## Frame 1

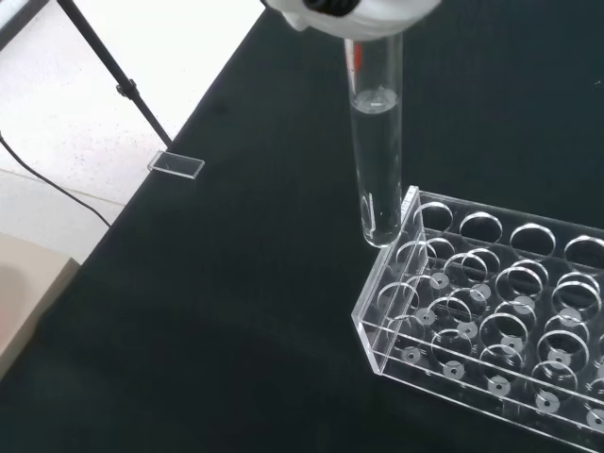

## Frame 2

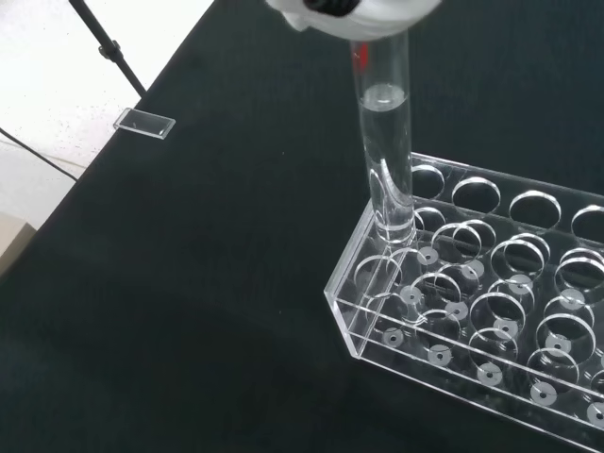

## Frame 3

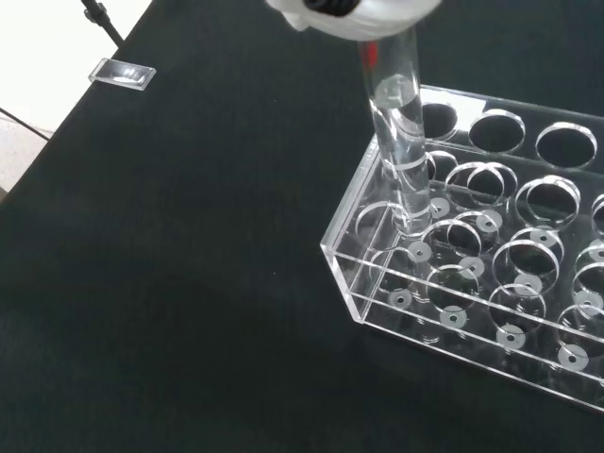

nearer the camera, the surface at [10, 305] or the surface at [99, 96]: The surface at [10, 305]
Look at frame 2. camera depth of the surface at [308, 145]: 376mm
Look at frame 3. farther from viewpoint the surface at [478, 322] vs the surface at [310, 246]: The surface at [310, 246]
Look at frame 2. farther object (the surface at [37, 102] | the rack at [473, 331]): The surface at [37, 102]
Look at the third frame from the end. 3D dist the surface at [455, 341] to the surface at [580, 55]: 247mm
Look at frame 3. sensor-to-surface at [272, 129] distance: 331mm
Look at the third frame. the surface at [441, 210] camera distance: 276mm
